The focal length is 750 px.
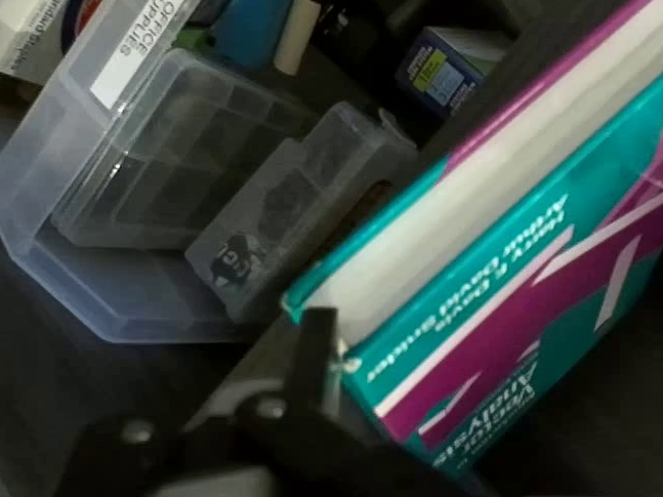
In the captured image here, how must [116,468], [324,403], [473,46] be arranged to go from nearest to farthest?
[116,468], [324,403], [473,46]

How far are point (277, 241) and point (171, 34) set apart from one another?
11.2 centimetres

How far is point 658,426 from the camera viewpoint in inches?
18.45

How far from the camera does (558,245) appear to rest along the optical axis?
0.676ft

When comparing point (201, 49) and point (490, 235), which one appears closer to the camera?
point (490, 235)

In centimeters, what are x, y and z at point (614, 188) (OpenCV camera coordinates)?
(7.9, -1.7, 20.3)

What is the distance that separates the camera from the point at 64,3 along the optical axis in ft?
1.550

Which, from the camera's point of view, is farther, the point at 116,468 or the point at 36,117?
the point at 36,117

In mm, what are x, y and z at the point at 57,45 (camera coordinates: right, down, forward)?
(-169, -126, 491)

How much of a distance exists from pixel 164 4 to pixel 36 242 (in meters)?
0.132

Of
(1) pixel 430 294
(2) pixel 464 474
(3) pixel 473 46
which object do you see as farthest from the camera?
(3) pixel 473 46

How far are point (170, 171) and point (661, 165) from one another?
0.861 ft

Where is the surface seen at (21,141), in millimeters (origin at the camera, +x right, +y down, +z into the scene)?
(-156, -54, 400)

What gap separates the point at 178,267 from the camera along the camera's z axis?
459mm

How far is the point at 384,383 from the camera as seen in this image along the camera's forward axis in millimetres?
183

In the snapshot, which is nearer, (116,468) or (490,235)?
(116,468)

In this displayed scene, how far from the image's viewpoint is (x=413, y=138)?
42.0cm

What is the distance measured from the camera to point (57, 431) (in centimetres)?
30.2

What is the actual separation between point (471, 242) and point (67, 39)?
40.3cm

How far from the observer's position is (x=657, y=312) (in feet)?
1.576

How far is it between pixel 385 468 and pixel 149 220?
13.49 inches

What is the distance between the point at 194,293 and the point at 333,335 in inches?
12.40

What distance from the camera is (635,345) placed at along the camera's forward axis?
1.582 ft
